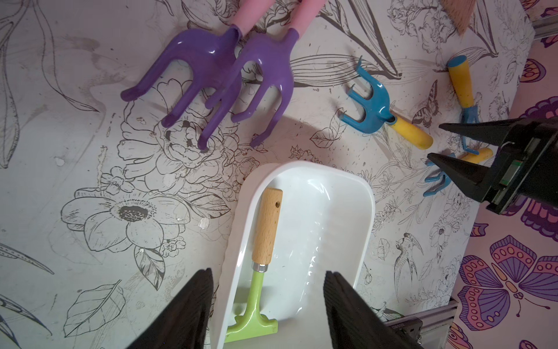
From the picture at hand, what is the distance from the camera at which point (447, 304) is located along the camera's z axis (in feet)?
1.762

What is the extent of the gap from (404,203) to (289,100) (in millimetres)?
306

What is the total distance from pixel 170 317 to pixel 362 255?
0.227 m

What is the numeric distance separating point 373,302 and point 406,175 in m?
0.239

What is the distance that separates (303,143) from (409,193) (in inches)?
10.26

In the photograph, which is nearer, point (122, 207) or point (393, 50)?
point (122, 207)

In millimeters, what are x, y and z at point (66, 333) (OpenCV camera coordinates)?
(-186, 140, 179)

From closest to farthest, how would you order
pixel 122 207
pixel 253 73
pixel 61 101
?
pixel 61 101
pixel 122 207
pixel 253 73

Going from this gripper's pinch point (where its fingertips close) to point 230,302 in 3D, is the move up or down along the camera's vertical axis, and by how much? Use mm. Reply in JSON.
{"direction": "down", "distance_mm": 55}

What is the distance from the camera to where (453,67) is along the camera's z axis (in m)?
0.336

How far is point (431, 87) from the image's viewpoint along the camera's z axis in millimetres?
340

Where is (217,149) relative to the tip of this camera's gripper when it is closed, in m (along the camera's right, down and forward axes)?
(-0.055, -0.073, 0.113)

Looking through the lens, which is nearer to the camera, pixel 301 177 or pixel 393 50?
pixel 301 177

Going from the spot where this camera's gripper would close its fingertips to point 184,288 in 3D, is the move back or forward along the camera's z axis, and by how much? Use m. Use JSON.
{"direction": "back", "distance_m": 0.017}

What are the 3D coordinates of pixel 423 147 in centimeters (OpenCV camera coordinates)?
(25.7, -3.7, 32.6)

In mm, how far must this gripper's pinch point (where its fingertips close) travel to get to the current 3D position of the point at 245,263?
157

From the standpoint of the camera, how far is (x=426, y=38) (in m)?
0.314

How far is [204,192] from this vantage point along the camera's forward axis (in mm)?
209

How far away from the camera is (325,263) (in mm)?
270

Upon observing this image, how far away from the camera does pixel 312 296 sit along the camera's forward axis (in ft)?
0.916

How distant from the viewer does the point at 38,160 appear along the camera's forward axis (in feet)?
0.498

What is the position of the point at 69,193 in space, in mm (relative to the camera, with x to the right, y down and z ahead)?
(-168, 17, 163)

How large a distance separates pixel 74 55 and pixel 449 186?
623mm

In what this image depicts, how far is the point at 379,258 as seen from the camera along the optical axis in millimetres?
364

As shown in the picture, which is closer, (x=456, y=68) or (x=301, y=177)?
(x=301, y=177)

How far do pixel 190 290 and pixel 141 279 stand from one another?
0.165 m

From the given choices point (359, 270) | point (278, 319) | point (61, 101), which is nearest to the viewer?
point (61, 101)
